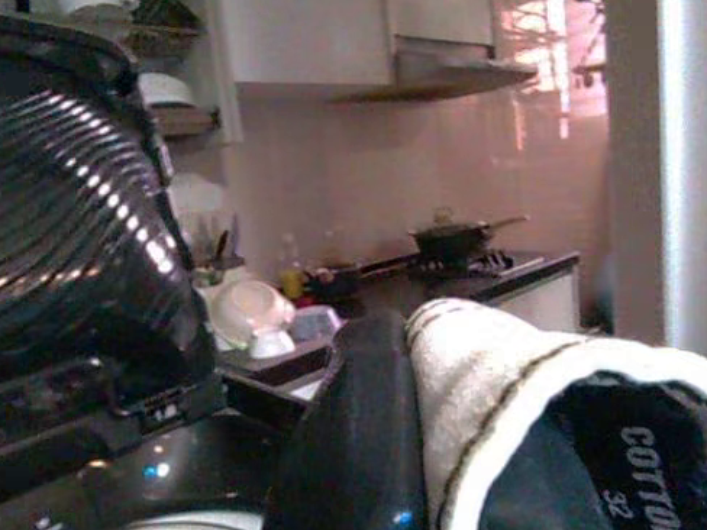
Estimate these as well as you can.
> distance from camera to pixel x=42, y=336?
About 47.6 centimetres.
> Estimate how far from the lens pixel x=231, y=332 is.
About 118.3 centimetres.
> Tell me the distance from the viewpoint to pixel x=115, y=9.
About 119.1 centimetres.
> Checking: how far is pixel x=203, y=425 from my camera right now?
About 60.5 centimetres.
